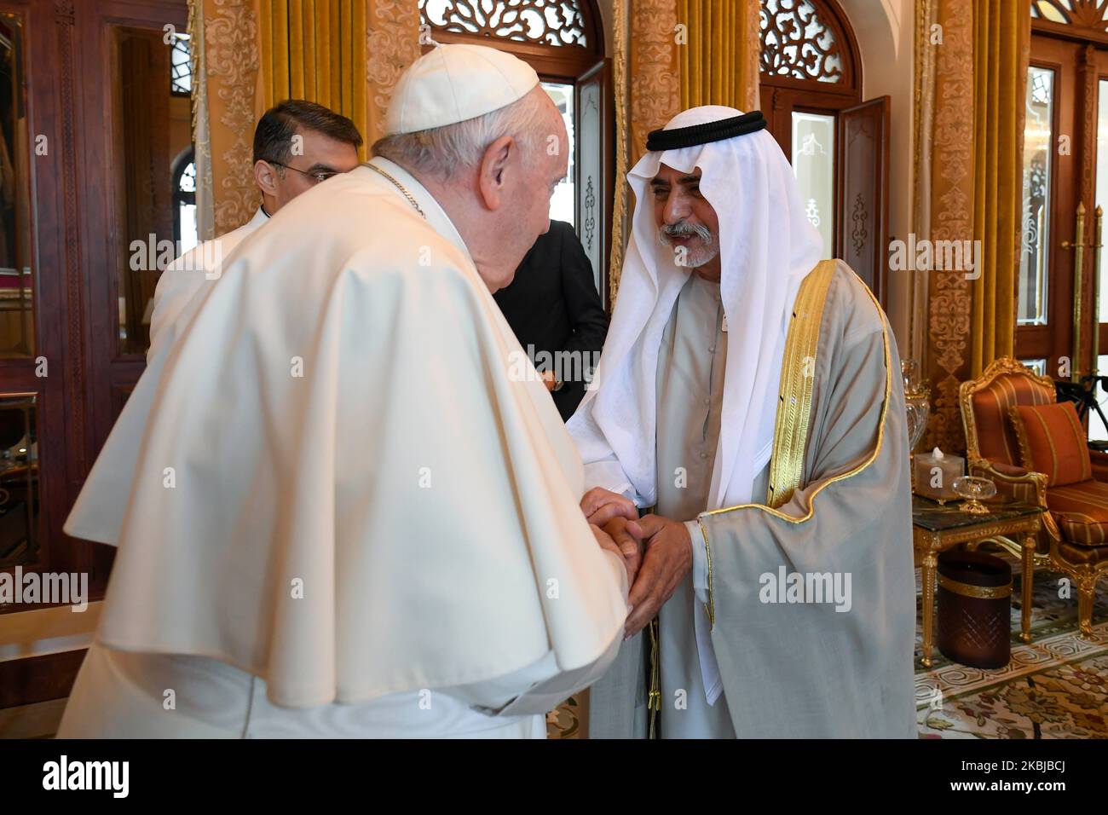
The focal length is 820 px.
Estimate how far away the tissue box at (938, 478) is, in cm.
427.7
